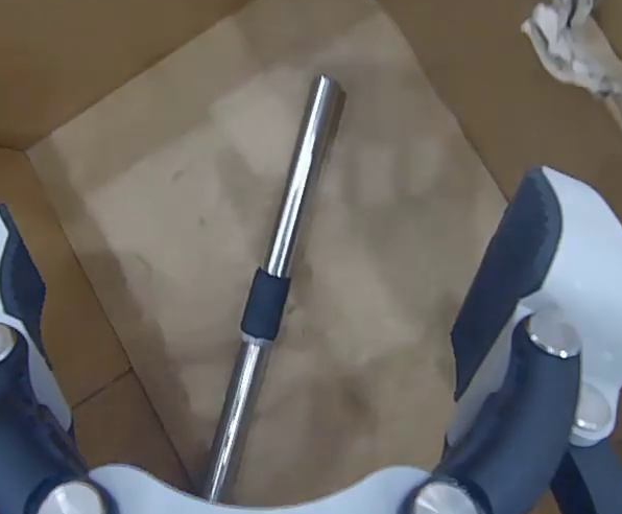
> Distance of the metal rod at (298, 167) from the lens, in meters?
0.248 m
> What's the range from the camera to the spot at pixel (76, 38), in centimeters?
20.6 cm
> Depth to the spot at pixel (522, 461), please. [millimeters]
71 mm
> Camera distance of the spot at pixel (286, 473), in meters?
0.286 m
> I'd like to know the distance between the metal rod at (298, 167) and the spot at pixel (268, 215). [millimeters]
35 mm
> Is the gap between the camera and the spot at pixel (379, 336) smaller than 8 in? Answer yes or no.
no
